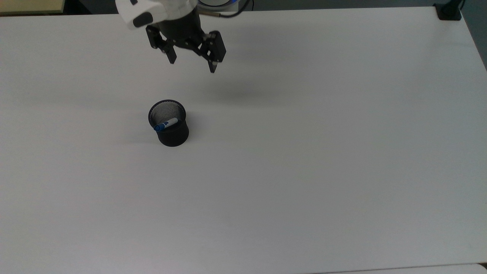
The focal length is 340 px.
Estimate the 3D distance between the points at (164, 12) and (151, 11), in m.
0.02
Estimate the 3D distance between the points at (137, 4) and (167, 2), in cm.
4.6
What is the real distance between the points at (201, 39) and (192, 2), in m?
0.09
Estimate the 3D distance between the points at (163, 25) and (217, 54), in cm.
11.4
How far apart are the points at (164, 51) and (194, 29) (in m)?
0.12
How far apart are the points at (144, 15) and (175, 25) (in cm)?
5.9
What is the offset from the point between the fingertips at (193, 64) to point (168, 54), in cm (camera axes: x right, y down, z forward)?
-4.7, -1.6, -2.4
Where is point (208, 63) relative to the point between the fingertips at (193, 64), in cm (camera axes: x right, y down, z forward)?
3.7, 0.7, -4.2
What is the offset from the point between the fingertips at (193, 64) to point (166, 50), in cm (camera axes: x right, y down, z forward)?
-4.8, -2.0, -3.7
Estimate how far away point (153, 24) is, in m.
0.64
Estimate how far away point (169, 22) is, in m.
0.56
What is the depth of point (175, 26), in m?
0.57
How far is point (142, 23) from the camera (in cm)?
53.9
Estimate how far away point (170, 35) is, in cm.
59.2
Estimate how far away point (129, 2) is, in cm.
53.2
